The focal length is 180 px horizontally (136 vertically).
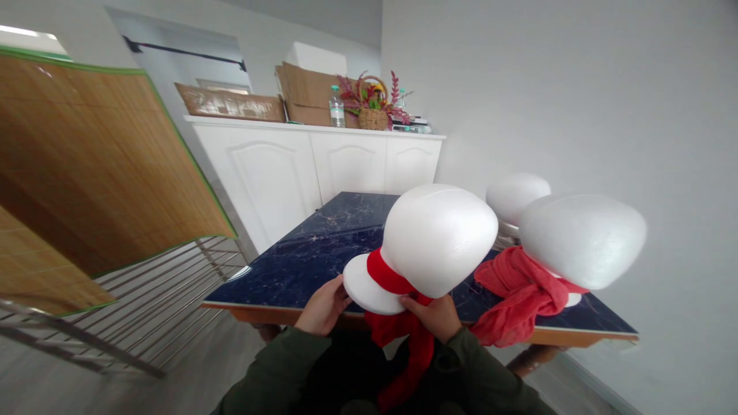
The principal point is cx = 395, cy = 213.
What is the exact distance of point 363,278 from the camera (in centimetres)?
30.4

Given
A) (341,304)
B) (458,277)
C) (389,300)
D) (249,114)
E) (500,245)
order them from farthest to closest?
(249,114) → (500,245) → (341,304) → (389,300) → (458,277)

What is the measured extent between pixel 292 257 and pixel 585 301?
0.698 metres

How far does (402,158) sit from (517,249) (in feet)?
3.007

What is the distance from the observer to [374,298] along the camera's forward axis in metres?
0.293

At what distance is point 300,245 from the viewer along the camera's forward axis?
0.523 metres

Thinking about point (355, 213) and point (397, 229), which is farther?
point (355, 213)

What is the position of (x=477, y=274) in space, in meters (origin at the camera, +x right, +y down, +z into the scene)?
(0.203, 0.202, 0.451)

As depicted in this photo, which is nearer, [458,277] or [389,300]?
[458,277]

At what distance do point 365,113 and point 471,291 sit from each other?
1.038 meters

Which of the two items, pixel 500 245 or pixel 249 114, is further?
pixel 249 114

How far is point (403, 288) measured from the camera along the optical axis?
0.311 m

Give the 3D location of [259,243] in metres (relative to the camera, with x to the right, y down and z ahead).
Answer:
(-0.818, 0.236, 1.079)

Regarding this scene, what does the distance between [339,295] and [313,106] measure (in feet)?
3.528

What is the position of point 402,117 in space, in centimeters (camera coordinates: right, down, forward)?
(3.2, -71.5, 102.7)

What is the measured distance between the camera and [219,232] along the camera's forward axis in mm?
919

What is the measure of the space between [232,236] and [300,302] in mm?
898

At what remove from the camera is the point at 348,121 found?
0.997 meters

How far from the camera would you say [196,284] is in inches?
44.65

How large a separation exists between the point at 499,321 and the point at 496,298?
64 millimetres

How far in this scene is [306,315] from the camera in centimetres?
27.6

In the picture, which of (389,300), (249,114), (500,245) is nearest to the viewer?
(389,300)

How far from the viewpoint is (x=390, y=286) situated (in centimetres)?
30.6
